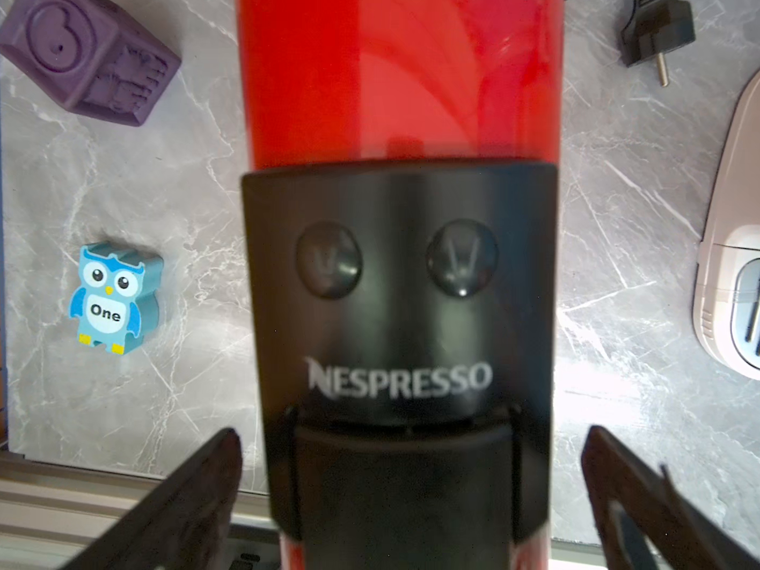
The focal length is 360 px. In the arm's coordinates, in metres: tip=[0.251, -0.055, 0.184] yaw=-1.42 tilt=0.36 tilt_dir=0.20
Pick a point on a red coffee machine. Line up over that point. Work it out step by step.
Red coffee machine: pixel (400, 64)
Going straight down, the gripper lands at: (413, 446)
Error right in the picture: about -0.001 m
Error up in the picture: about 0.084 m
Picture right, in the arm's axes = (cos(yaw), sin(yaw)) = (cos(-1.42), sin(-1.42)) = (0.150, -0.989)
Picture up, in the arm's axes = (-sin(yaw), cos(yaw)) = (0.989, 0.150)
Move = error right * picture right + error up * picture up = -0.001 * (0.150, -0.989) + 0.084 * (0.989, 0.150) = (0.083, 0.014) m
Goal = tip + move = (0.251, -0.055) + (0.083, 0.014) = (0.334, -0.041) m
Distance to move = sqrt(0.083^2 + 0.014^2) = 0.084 m
Already lined up (within 0.02 m)? 0.084 >= 0.02, so no
